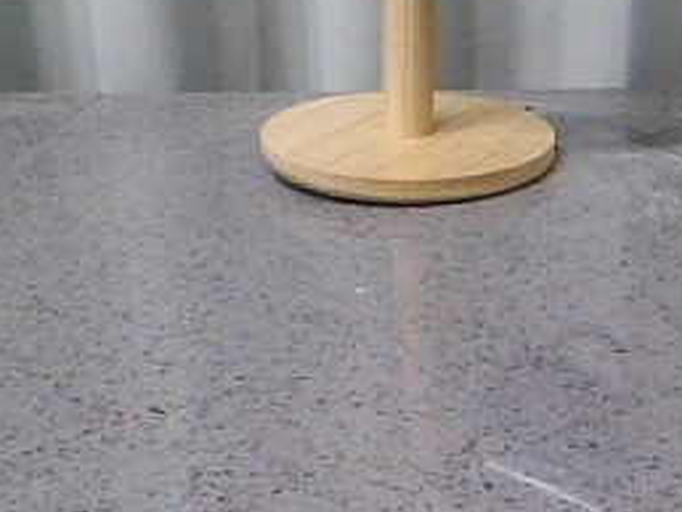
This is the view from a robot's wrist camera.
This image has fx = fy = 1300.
Along the camera's viewing axis, point 311,88 is 73.2 centimeters out.
The range from the camera to point 306,431 is 34.8 centimeters.
The z-distance from the camera to point 136,476 is 33.0 centimeters.
